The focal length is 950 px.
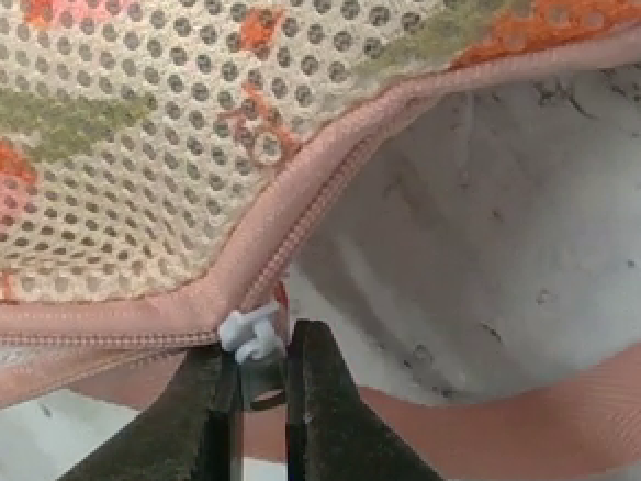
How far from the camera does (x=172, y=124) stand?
122 mm

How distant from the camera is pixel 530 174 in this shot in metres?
0.164

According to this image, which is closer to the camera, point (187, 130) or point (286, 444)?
point (286, 444)

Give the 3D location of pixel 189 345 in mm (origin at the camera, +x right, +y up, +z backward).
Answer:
(-17, -14, -126)

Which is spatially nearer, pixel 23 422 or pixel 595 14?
pixel 595 14

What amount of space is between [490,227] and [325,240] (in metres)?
0.034

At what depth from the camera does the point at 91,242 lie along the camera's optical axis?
0.428 feet

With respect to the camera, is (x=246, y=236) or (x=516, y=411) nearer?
(x=246, y=236)

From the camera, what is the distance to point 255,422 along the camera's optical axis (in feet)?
0.396

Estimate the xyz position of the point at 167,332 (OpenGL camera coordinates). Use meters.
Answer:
(-0.020, -0.012, -0.124)

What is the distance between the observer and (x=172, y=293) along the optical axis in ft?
0.410

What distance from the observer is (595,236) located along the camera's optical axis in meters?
0.160

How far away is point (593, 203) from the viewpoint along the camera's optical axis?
6.26 inches

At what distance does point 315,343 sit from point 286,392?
1.4cm

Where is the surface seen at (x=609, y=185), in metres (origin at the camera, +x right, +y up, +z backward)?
(0.048, 0.009, -0.157)

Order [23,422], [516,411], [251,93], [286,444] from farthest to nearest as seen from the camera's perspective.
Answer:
[23,422]
[516,411]
[251,93]
[286,444]

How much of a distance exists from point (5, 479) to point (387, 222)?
0.137 m

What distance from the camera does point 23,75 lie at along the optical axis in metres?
0.126

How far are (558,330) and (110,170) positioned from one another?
83 mm

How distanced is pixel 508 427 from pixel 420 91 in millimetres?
77

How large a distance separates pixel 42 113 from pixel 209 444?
0.181ft

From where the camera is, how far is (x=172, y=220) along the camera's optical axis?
12.7 centimetres

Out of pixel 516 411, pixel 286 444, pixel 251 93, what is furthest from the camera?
pixel 516 411
